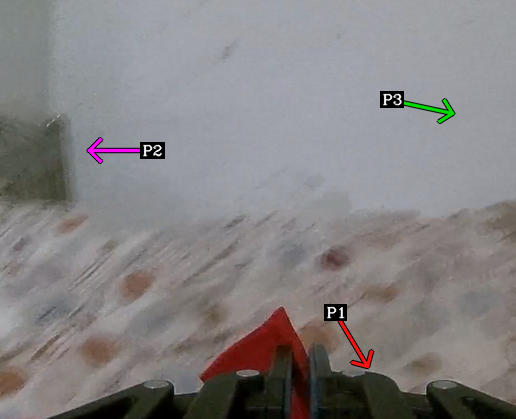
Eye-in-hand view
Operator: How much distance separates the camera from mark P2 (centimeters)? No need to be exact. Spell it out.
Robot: One hundred eighty-four centimetres.
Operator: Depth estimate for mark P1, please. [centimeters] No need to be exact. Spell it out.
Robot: Forty-three centimetres.
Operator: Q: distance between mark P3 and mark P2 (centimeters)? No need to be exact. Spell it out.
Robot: One hundred fifty-three centimetres.
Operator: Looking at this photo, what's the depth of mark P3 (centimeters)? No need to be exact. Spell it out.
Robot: One hundred twenty-two centimetres.
